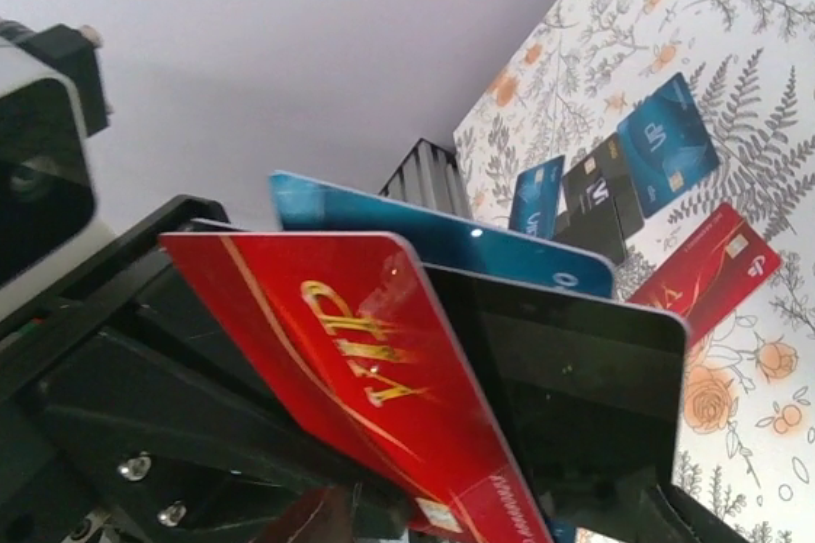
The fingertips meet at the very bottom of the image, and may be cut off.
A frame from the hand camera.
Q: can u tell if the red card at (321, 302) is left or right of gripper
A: left
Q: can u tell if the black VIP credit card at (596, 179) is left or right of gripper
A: right
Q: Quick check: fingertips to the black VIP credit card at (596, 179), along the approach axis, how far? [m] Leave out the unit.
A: 0.34
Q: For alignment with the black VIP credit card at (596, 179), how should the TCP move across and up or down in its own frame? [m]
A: right 0.06 and down 0.04
